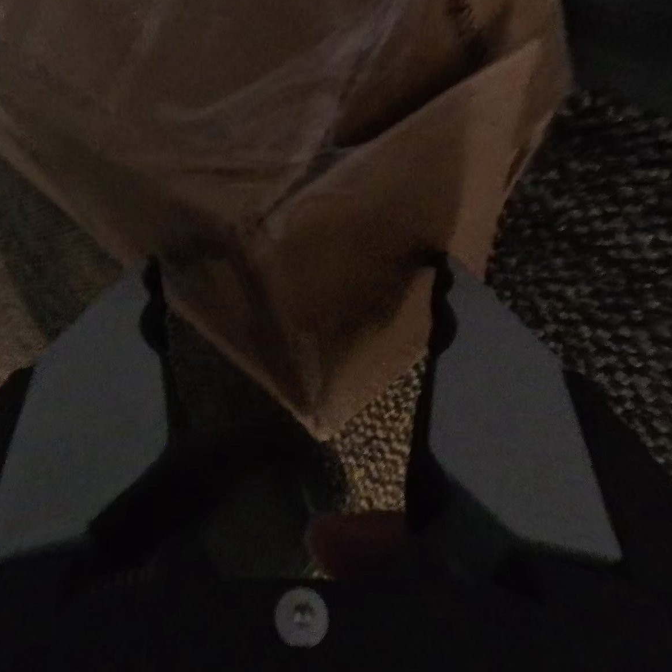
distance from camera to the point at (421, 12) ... 8.9 centimetres
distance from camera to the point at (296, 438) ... 29.8 centimetres
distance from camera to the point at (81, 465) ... 6.9 centimetres
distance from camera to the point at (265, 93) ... 9.4 centimetres
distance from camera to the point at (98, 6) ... 11.8 centimetres
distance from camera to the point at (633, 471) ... 7.7 centimetres
